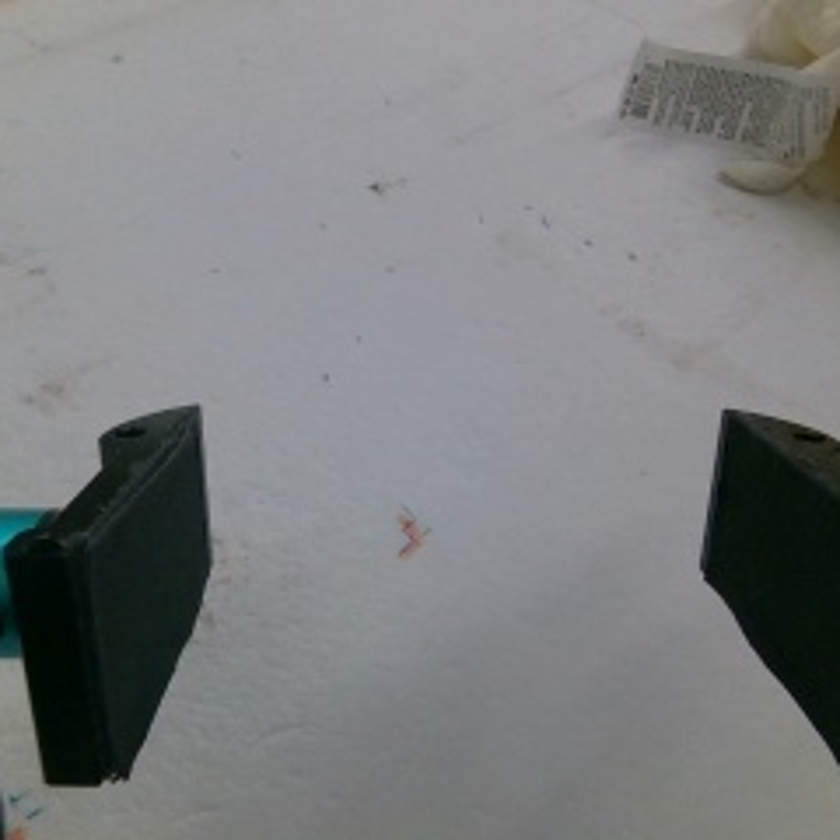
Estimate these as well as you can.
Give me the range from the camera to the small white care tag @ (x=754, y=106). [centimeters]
26.4 cm
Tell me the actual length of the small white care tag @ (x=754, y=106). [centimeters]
7.2 cm
